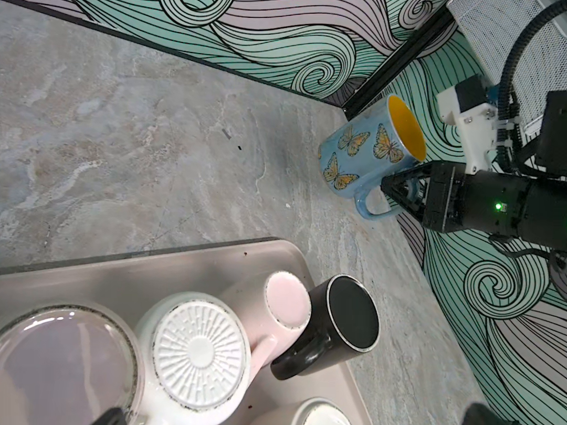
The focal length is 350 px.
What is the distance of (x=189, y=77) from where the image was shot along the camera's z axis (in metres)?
0.550

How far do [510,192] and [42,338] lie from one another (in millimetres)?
364

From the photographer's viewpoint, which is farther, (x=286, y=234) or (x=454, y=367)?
(x=454, y=367)

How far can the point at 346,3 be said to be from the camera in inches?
25.72

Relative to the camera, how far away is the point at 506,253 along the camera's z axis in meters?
0.684

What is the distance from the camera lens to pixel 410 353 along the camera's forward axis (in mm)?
558

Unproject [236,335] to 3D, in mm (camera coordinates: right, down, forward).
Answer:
(-37, 91, 280)

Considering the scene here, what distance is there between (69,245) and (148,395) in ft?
0.551

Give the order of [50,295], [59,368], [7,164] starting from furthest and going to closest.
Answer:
[7,164] > [50,295] > [59,368]

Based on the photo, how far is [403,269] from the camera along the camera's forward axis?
0.671 m

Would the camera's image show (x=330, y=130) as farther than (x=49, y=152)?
Yes

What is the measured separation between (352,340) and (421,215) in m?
0.145

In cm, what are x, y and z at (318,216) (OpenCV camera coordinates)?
(5.9, 0.8, 58.5)

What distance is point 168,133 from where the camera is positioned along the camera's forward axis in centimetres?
46.8

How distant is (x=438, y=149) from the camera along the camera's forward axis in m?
0.777

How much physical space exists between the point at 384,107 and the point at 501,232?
0.178m

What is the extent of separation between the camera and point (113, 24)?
0.522 meters

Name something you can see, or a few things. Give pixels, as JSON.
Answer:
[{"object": "upturned clear glass mug", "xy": [48, 374]}]
